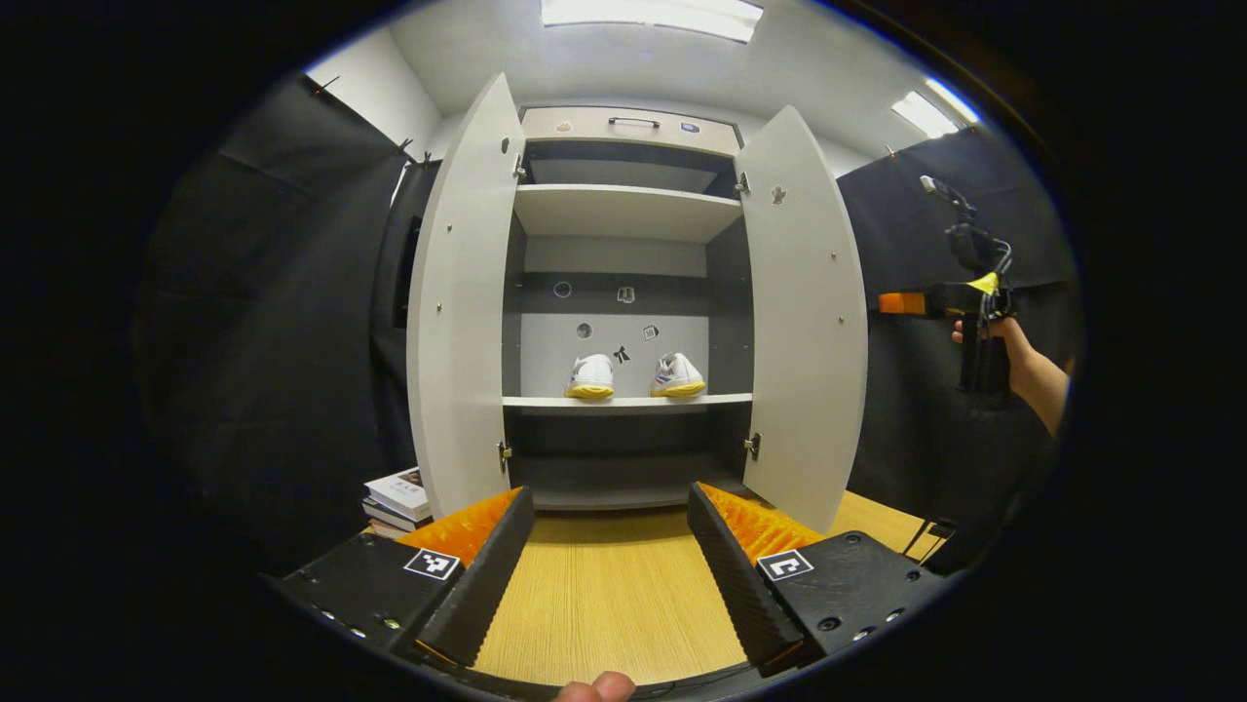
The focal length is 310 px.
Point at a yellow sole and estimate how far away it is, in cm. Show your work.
Location: (590, 393)
Edge pixels: (565, 392), (613, 392)
Size in pixels = 613 - 565 = 48 px
Physical size ≈ 7.7 cm
Distance = focal length · physical size / size in pixels = 310 · 7.7 / 48 = 49.7 cm
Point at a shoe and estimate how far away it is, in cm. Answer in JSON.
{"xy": [677, 378], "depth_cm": 48.1}
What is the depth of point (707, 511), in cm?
11.7
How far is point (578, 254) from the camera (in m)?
0.739
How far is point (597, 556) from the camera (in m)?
0.431
